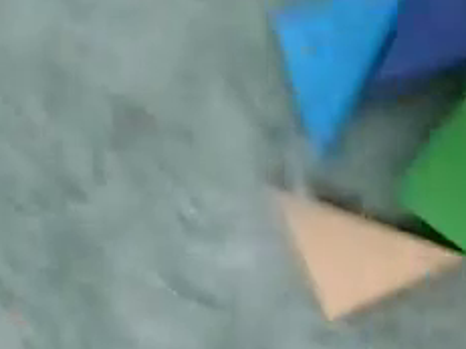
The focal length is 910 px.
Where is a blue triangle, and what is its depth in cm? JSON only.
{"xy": [333, 35], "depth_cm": 19.7}
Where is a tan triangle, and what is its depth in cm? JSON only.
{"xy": [362, 259], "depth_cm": 20.1}
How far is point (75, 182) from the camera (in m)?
0.209
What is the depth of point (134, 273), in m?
0.209
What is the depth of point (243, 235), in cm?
20.6
